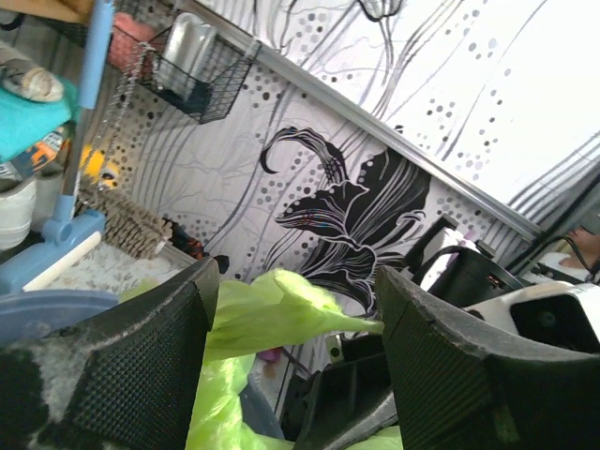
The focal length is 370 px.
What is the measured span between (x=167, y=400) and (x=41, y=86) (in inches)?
19.61

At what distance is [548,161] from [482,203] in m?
0.14

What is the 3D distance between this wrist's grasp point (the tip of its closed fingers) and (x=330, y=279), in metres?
0.72

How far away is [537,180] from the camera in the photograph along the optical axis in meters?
0.70

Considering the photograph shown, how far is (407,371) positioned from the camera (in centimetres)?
10.4

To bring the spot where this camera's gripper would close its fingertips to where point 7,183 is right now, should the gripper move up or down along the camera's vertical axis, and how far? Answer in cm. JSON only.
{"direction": "up", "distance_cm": 8.1}

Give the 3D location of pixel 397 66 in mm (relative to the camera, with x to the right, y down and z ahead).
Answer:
(182, -304, 670)

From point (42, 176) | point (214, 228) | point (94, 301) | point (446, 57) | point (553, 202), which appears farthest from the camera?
point (214, 228)

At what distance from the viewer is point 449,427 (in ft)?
0.25

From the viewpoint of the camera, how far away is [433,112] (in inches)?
27.05

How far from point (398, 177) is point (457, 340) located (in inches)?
27.76

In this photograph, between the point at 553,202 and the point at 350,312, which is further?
the point at 350,312

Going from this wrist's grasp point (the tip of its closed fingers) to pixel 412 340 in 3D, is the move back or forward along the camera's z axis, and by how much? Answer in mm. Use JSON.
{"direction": "back", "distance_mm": 50}

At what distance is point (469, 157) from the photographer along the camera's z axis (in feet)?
2.31

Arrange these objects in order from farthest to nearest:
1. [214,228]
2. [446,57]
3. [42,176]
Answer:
[214,228], [446,57], [42,176]

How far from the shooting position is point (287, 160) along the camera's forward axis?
775 millimetres

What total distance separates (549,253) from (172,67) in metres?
0.79

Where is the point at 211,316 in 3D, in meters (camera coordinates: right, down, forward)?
(-0.034, 0.033, 0.141)

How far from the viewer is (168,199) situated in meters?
0.86

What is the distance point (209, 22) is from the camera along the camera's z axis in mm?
672

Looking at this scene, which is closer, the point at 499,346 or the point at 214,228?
the point at 499,346

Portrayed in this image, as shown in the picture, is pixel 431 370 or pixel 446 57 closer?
pixel 431 370

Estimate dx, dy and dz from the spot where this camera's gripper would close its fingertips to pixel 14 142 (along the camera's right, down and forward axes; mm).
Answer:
(-319, -114, 255)

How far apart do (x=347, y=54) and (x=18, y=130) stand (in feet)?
1.76

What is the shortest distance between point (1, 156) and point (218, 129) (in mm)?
438

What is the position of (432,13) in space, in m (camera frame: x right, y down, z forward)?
(0.232, -0.380, 0.630)

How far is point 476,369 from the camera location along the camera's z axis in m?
0.06
